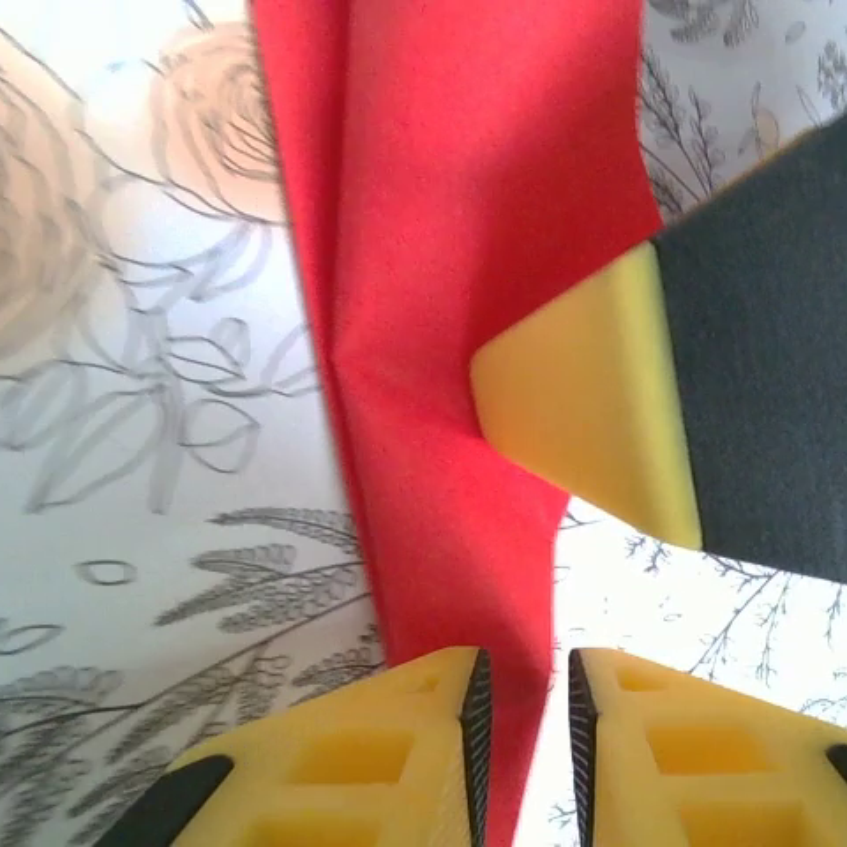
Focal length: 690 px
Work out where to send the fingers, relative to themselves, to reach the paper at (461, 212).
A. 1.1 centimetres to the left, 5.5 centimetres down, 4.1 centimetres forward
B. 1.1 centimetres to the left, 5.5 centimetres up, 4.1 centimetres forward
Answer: B
